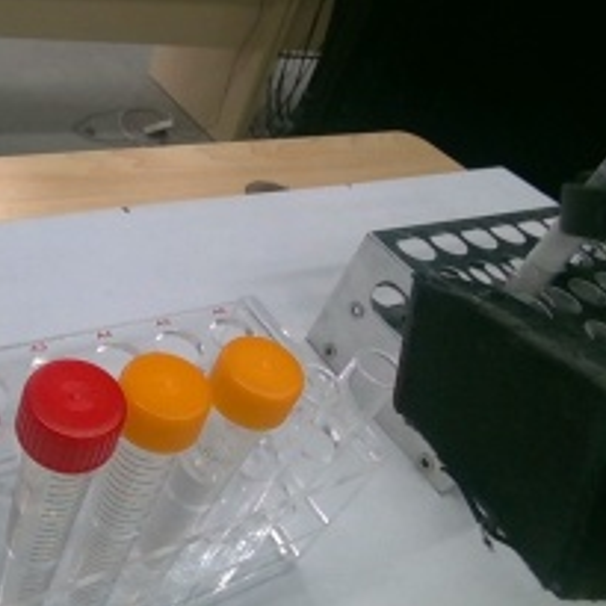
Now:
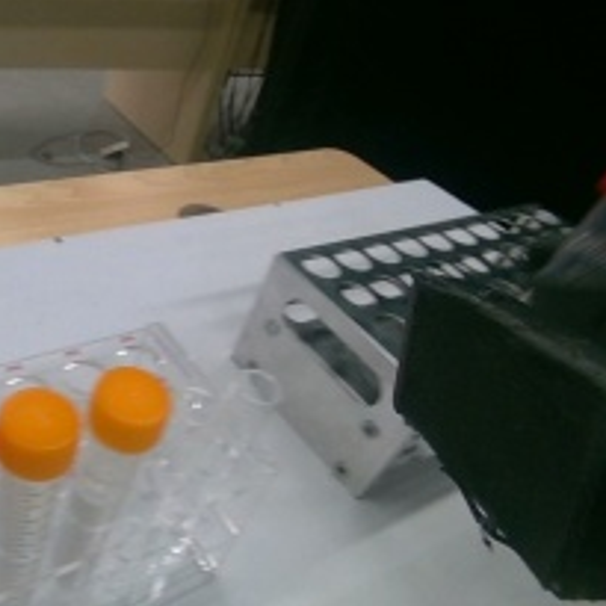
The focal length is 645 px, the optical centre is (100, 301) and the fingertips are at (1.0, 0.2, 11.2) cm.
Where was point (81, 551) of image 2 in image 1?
[179, 531]
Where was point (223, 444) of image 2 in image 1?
[326, 428]
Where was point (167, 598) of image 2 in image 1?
[241, 587]
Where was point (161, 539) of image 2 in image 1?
[249, 525]
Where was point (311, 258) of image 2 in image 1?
[407, 239]
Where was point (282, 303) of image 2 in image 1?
[371, 284]
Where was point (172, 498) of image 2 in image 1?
[273, 481]
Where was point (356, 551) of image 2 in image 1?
[440, 549]
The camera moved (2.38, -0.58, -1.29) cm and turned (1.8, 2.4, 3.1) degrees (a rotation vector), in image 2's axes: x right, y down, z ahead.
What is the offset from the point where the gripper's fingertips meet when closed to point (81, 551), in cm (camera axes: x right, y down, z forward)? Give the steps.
Same point in image 1: (179, 531)
Lens distortion: small
With the camera's turn undone = (179, 531) rotated by (-1.8, -2.4, -3.1) degrees = (165, 549)
Parallax in x = 165 - 81 = 84 px
Pixels from centre = 165 - 100 = 65 px
Depth = (focal length * move right - pixels from centre * move ahead) / parallax = (645 * 2.38 - 65 * (-1.29)) / 84 = (1535.1 - (-83.85)) / 84 = 1618.95 / 84 = 19.3 cm
Right of the camera = (x - centre x) * depth / focal length = (81 - 100) * 19.3 / 645 = -0.6 cm
Down from the camera = (y - centre y) * depth / focal length = (551 - 301) * 19.3 / 645 = 7.5 cm
From the fingertips = (right, down, depth) - fingertips = (-0.6, 7.5, 19.3) - (1.0, 0.2, 11.2) = (-1.6, 7.3, 8.1) cm
Between the fingers? no
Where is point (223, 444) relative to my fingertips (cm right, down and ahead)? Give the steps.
Same point in image 1: (326, 428)
Lens distortion: small
With the camera's turn undone = (326, 428) rotated by (-1.8, -2.4, -3.1) degrees = (304, 436)
Parallax in x = 304 - 223 = 81 px
Pixels from centre = 304 - 100 = 204 px
Depth = (focal length * move right - pixels from centre * move ahead) / parallax = (645 * 2.38 - 204 * (-1.29)) / 81 = (1535.1 - (-263.16)) / 81 = 1798.26 / 81 = 22.2 cm
Right of the camera = (x - centre x) * depth / focal length = (223 - 100) * 22.2 / 645 = 4.2 cm
Down from the camera = (y - centre y) * depth / focal length = (444 - 301) * 22.2 / 645 = 4.9 cm
From the fingertips = (right, down, depth) - fingertips = (4.2, 4.9, 22.2) - (1.0, 0.2, 11.2) = (3.2, 4.7, 11.0) cm
Between the fingers? no
